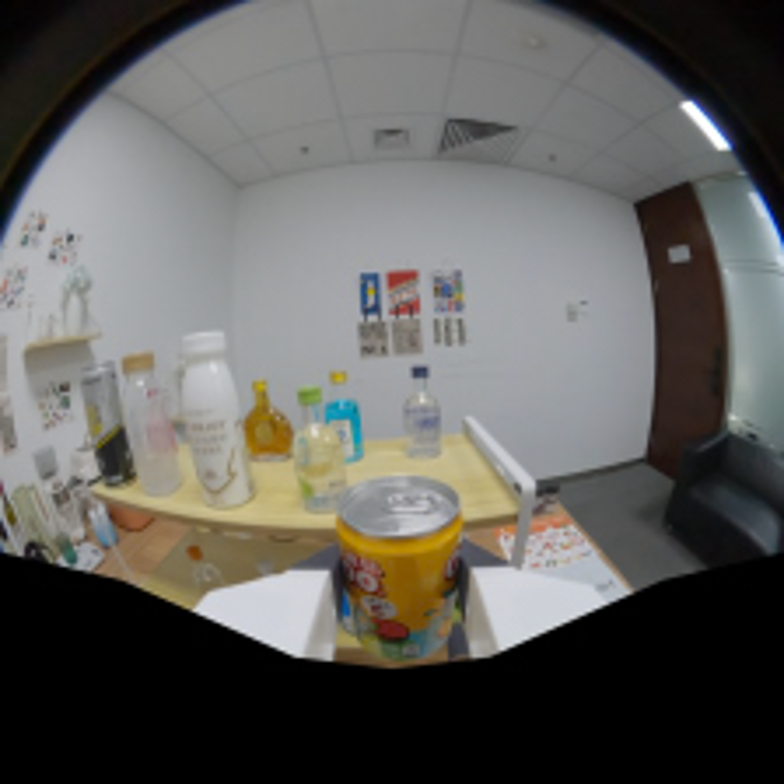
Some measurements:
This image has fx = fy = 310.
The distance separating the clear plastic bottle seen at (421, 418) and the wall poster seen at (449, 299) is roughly one hundred seventy-nine centimetres.
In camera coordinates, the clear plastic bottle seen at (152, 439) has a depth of twenty-two centimetres.
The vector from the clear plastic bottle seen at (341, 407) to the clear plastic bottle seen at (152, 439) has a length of twenty centimetres.
